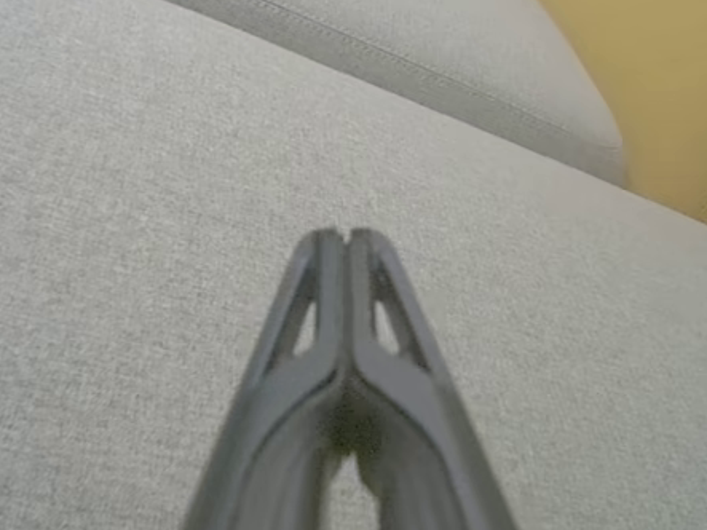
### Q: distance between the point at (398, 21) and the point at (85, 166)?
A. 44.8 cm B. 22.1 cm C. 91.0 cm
A

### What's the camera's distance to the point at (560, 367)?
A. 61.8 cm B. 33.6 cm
B

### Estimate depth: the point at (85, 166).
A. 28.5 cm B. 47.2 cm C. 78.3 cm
A

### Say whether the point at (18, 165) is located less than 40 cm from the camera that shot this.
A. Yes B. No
A

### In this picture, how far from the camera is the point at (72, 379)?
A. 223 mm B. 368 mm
A

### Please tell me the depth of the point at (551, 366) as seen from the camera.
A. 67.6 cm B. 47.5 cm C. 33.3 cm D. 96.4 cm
C

